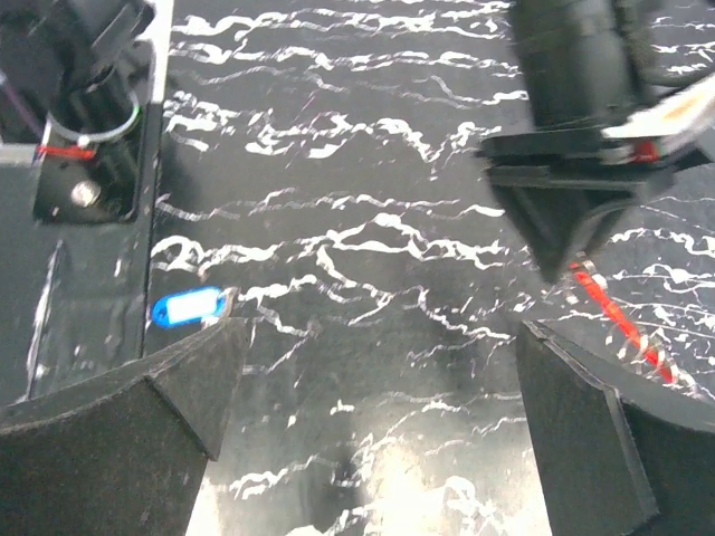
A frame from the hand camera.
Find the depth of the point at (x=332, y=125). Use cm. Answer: 45.3 cm
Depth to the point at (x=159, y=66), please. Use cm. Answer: 46.5 cm
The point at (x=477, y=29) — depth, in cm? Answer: 53.8 cm
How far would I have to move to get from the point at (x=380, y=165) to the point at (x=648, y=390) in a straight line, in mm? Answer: 373 mm
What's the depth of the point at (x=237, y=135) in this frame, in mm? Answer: 438 mm
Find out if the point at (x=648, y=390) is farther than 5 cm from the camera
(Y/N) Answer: Y
